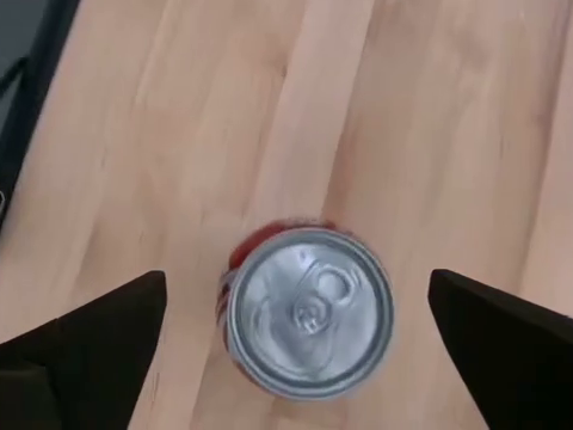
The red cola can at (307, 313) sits 2 centimetres from the gripper's fingertips.
